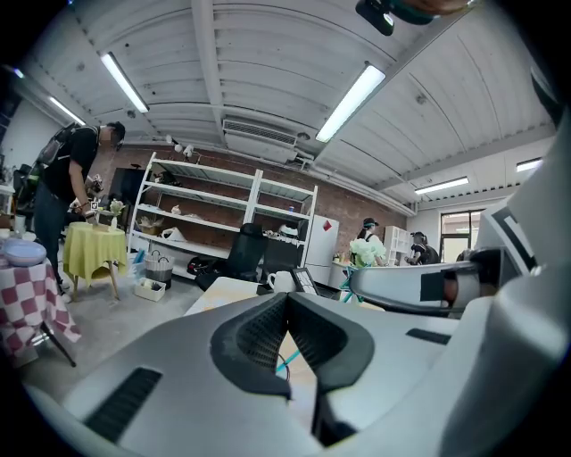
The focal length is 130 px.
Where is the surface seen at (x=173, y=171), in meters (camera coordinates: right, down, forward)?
(-2.126, -1.069, 2.032)

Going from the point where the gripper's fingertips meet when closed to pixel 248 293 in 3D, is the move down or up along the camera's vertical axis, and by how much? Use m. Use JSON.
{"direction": "down", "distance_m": 0.188}

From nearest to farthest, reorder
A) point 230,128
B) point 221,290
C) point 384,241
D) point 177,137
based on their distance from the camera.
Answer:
point 221,290
point 230,128
point 177,137
point 384,241

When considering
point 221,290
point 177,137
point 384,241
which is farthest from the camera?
point 384,241

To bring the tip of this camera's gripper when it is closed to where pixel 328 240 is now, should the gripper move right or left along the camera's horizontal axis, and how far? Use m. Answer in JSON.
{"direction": "right", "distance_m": 0.734}

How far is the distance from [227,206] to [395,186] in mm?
3798

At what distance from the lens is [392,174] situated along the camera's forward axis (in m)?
2.49

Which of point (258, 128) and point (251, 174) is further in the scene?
point (251, 174)

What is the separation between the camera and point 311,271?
2122 mm

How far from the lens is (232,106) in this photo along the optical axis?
1.63m

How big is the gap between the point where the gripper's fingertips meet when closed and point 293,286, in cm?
33.8

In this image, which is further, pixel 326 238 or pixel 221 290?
pixel 326 238

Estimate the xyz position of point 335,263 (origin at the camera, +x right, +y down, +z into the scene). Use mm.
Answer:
(992, 717, 2539)

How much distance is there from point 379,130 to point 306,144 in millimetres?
1314

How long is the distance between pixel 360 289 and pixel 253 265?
4.848 ft

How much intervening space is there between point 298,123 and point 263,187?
4.063ft

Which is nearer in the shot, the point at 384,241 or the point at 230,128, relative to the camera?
the point at 230,128

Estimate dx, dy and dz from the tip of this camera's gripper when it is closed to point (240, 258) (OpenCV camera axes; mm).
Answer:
(-531, 308, 1411)

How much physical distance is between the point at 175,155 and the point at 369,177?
14.490 ft

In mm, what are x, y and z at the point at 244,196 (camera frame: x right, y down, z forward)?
(-779, -603, 2529)

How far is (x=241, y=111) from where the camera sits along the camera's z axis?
1.55 m

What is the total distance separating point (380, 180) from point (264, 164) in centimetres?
286.1

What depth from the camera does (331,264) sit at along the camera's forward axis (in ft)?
7.32

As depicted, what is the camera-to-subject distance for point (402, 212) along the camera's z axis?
3.44 metres

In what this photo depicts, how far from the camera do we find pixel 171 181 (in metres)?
1.84

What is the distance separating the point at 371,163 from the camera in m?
2.39

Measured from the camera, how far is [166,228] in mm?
2083
